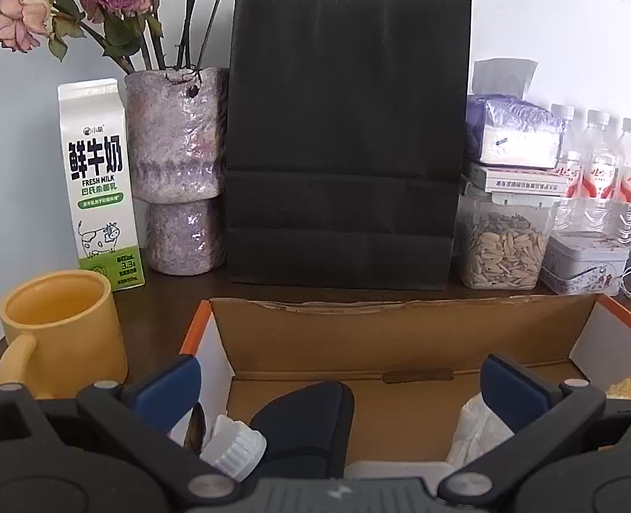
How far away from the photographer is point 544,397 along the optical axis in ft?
0.315

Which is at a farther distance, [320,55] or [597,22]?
[597,22]

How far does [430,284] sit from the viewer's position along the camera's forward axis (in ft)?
1.623

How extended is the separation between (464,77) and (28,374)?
464 millimetres

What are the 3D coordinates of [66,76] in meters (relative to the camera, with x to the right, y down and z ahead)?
(-0.372, -0.261, 0.535)

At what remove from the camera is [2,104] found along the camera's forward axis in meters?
0.550

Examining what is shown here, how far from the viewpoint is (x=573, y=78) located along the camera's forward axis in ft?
1.648

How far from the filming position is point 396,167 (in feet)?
1.493

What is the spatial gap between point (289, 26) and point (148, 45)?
0.540 ft

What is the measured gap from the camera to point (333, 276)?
502mm

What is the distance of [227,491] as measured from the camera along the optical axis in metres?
0.059

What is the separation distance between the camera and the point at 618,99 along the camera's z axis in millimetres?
505

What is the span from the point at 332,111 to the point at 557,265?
32.5 cm

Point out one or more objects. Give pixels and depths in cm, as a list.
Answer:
- white bottle cap [233,448]: 20.9 cm
- black paper bag [344,138]: 45.3 cm
- yellow mug [61,327]: 26.2 cm
- seed jar [506,245]: 47.0 cm
- milk carton [99,180]: 42.1 cm
- dark blue case [309,421]: 22.9 cm

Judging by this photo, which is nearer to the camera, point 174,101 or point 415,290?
point 174,101

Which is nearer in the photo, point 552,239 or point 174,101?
point 174,101

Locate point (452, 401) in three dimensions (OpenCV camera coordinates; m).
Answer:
(0.104, 0.111, 0.312)

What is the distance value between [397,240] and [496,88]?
0.214 metres
